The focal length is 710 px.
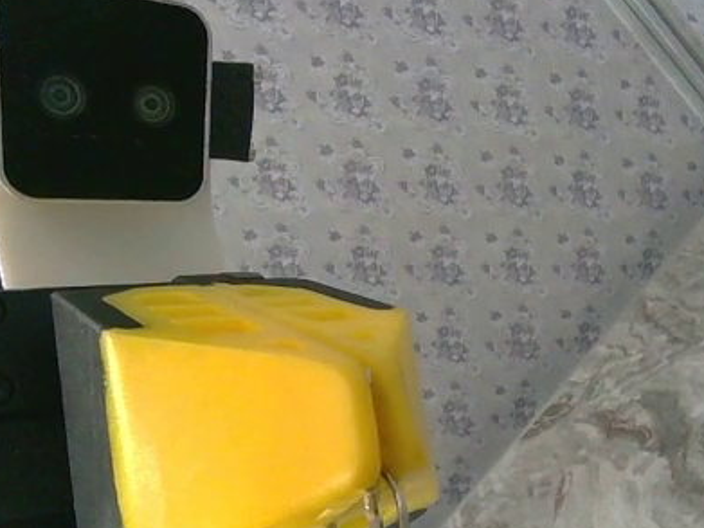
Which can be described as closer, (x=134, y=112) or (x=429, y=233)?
(x=134, y=112)

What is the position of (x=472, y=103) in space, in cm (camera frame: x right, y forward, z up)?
(12.5, 73.6, 16.5)

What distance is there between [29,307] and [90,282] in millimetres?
12

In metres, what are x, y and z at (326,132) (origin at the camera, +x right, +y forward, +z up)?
(-0.024, 0.709, 0.129)

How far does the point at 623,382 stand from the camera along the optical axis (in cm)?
63.2

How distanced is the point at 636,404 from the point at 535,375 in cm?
18.1

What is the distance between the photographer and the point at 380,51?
713 millimetres

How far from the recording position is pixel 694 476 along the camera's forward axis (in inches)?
19.35

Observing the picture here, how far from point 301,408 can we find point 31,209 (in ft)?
0.263

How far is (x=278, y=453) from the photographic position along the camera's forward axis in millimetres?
75

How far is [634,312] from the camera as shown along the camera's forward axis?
27.57 inches

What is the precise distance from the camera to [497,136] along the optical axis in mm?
744

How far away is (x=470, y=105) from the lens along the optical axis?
2.416 ft

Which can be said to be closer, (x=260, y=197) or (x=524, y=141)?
(x=260, y=197)

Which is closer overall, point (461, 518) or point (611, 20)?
point (461, 518)

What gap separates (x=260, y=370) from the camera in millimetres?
77
